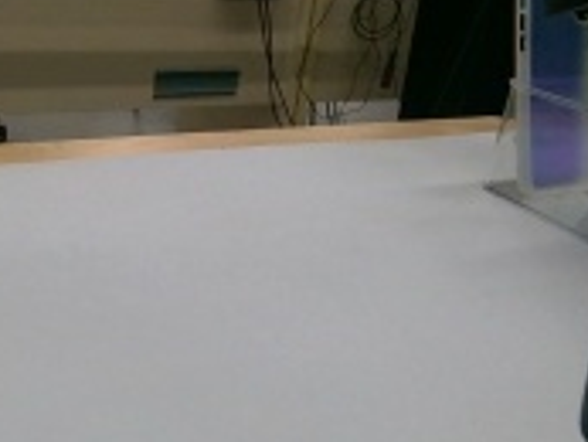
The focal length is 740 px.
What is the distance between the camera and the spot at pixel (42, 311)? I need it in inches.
around 11.8 inches

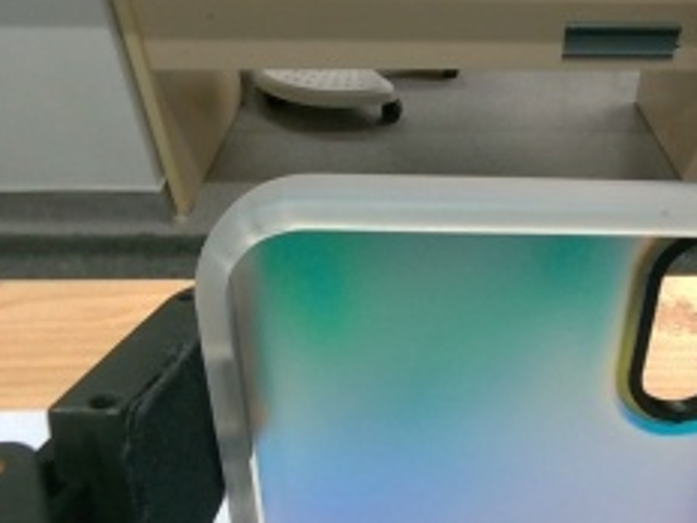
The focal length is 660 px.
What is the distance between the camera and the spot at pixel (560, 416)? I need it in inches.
around 3.0 inches

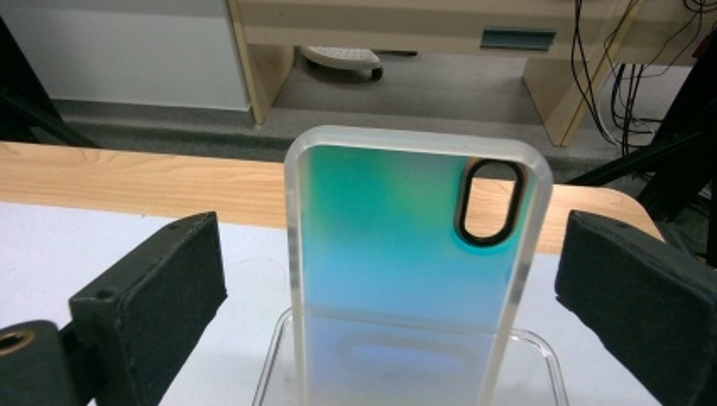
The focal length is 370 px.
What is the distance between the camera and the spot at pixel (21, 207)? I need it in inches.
around 11.0 inches

